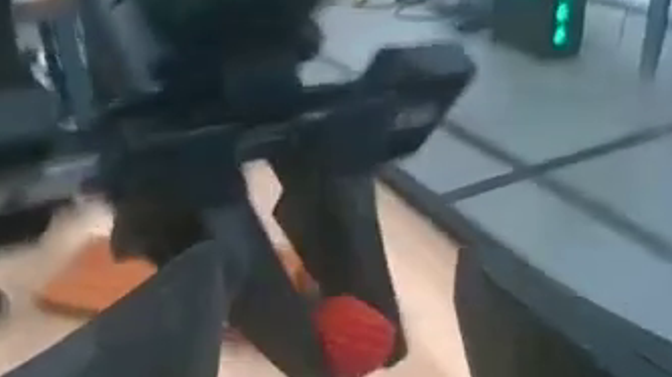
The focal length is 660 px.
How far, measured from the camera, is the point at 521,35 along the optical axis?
144.03 inches

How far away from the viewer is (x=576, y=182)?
2479 millimetres

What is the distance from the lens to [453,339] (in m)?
0.503

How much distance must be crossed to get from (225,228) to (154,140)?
3.3 cm

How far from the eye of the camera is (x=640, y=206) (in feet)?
7.614

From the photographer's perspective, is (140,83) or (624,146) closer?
(140,83)

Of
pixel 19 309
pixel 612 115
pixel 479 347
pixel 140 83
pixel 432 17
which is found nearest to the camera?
pixel 479 347

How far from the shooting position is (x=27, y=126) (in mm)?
188

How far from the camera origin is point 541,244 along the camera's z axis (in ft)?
7.012

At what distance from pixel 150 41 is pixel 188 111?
0.024 metres

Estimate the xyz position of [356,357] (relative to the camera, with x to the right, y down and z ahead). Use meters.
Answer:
(0.005, 0.045, 0.175)

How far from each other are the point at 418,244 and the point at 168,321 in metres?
0.547

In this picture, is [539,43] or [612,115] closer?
[612,115]

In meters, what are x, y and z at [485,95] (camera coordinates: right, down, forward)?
(0.729, -0.461, 3.269)

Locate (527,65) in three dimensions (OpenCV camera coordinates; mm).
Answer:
(1028, -669, 3593)

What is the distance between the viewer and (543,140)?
9.240 ft

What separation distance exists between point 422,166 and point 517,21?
146.4cm

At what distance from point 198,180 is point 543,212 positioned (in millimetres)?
2254

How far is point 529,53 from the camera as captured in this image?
3.690 meters

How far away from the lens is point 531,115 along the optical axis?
9.938 ft

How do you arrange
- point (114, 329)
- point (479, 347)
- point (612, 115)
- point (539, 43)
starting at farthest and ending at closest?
1. point (539, 43)
2. point (612, 115)
3. point (479, 347)
4. point (114, 329)

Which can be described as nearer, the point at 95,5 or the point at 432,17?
the point at 95,5

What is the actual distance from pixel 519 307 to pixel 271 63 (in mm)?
134
